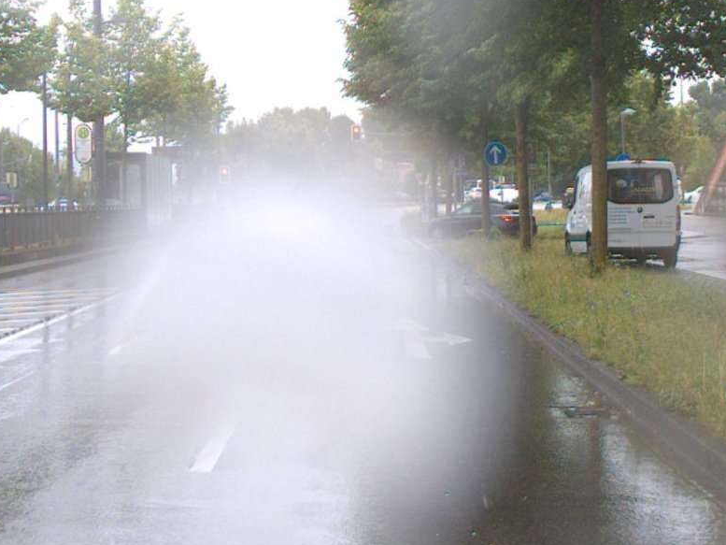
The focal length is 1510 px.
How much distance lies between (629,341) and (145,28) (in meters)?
41.5

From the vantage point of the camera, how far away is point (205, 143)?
2781 inches

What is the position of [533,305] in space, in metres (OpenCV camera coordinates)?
(2.28, 0.41, 20.08)

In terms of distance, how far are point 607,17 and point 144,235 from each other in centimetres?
3207

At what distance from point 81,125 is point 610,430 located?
3204 centimetres

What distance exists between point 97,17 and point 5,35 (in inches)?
828

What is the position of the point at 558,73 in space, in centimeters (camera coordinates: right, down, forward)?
(382, -372, 2930)

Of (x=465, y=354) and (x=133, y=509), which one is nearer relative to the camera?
(x=133, y=509)

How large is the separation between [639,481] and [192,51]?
53343mm

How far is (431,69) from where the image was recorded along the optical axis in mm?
35001

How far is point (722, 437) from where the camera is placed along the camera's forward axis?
9.17m

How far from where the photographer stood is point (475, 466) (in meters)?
38.0

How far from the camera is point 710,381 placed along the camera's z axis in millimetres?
10331

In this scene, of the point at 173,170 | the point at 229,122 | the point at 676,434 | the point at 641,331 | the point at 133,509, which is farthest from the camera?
the point at 229,122

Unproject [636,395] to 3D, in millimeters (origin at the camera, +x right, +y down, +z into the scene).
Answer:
(2109, 906, 11640)

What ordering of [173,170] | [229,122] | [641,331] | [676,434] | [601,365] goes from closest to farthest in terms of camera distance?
[676,434] → [641,331] → [601,365] → [173,170] → [229,122]

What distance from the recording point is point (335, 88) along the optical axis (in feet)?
211

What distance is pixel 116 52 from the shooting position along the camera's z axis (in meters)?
52.5

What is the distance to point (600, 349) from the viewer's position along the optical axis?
1387 cm

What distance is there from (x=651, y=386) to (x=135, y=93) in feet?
137

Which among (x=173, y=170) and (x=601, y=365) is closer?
(x=601, y=365)

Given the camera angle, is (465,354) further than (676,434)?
Yes

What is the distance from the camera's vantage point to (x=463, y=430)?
3794 cm
